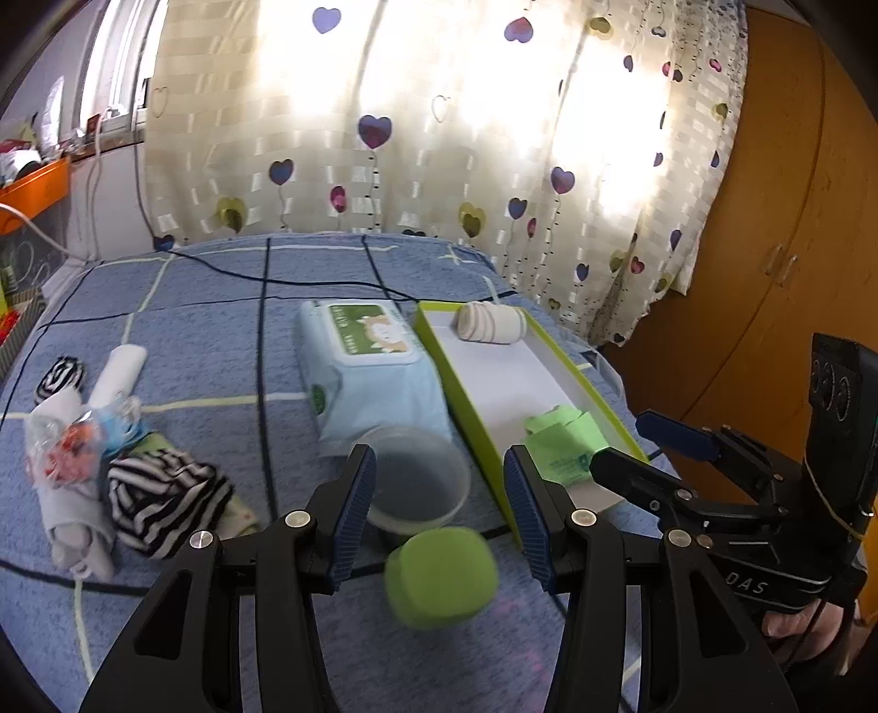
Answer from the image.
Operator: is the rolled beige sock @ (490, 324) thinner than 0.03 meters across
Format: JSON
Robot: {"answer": false}
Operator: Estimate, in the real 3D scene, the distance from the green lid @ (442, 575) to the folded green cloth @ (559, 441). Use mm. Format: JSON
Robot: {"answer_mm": 187}
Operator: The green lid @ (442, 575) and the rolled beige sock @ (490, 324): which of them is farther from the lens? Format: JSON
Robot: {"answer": "rolled beige sock"}
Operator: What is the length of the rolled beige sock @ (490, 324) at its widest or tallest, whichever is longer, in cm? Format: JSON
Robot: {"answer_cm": 8.5}
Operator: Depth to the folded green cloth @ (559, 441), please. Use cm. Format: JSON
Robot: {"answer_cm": 28.8}
